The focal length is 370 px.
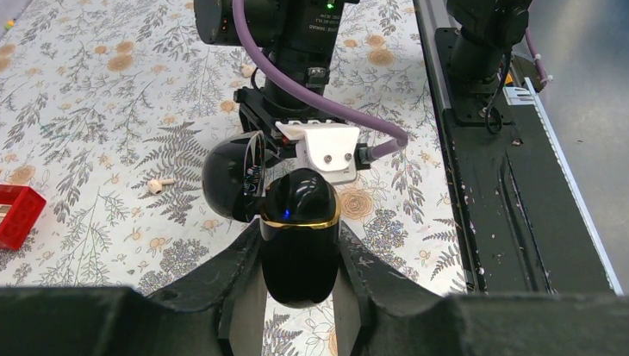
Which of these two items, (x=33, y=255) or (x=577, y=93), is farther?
(x=577, y=93)

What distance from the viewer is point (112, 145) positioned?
47.6 cm

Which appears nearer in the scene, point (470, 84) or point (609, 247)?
point (609, 247)

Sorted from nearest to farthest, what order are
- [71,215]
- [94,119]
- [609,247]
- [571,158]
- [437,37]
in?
[609,247] < [71,215] < [571,158] < [94,119] < [437,37]

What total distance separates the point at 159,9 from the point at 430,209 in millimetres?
579

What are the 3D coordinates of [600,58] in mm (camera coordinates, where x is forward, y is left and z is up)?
(547, -416, 175)

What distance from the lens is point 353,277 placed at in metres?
0.09

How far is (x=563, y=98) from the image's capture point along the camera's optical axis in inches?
19.79

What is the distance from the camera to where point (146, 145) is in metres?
0.47

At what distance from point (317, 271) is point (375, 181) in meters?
0.35

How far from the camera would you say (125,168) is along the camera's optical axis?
17.84 inches

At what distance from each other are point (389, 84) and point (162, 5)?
1.437 feet

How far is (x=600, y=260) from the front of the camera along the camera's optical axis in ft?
1.22

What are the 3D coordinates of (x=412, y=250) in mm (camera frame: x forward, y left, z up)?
(386, -101, -75)

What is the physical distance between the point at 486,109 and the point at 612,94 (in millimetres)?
187

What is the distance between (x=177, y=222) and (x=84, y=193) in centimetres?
12.8

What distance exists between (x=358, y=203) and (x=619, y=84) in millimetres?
411

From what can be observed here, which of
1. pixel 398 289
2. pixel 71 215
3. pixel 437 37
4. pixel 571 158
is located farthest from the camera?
pixel 437 37

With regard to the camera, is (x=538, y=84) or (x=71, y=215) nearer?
(x=71, y=215)

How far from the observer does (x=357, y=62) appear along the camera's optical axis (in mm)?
556

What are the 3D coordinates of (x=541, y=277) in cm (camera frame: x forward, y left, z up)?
(36.6, -22.3, -9.8)

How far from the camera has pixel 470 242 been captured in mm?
390

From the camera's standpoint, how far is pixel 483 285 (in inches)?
14.30
